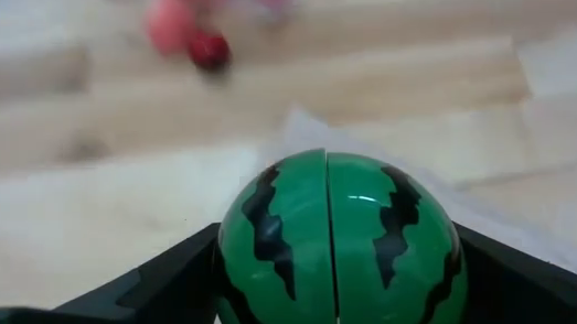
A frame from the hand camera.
The surface at x=267, y=40 appears at a camera distance of 21.7 cm.
Between the surface at x=211, y=137 and the surface at x=407, y=263, the nearer to the camera turns out to be the surface at x=407, y=263.
The depth of the surface at x=93, y=152 is 19.4 cm.
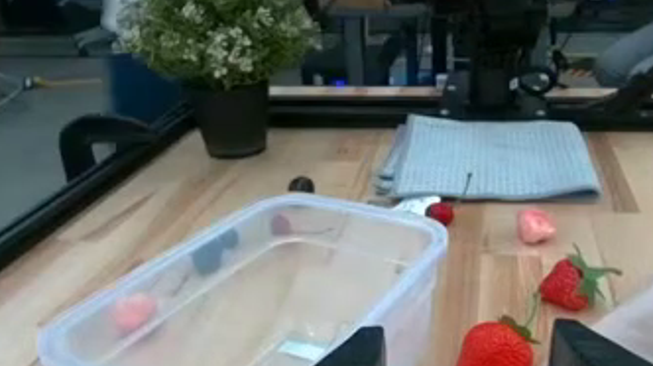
The surface at x=20, y=81 appears at a camera distance of 456.1 cm.
Between the surface at x=203, y=282 and the surface at x=616, y=223, the nearer to the camera turns out to be the surface at x=203, y=282.
The depth of the surface at x=398, y=91 is 84.8 cm.
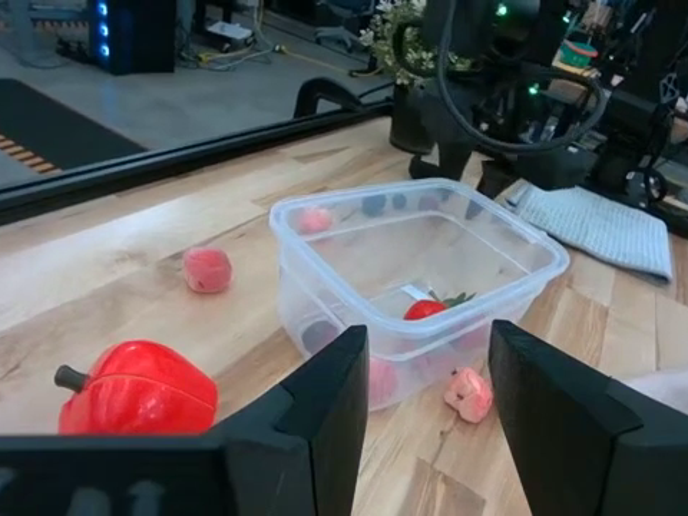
The surface at x=53, y=134 appears at a camera distance of 227.6 cm.
Between the surface at x=258, y=99 and the surface at x=437, y=350, the nearer to the camera turns out to be the surface at x=437, y=350.
The depth of the surface at x=655, y=36 is 52.3 cm.
